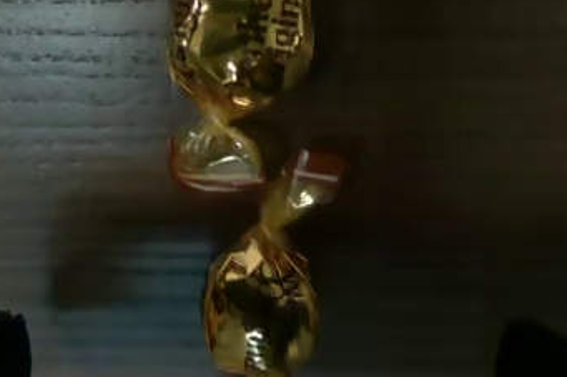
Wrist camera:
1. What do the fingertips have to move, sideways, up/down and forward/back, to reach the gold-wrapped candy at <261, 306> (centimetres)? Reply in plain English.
The displacement from the fingertips to the gold-wrapped candy at <261, 306> in the end-effector frame is 0.1 cm left, 0.5 cm up and 0.2 cm back.
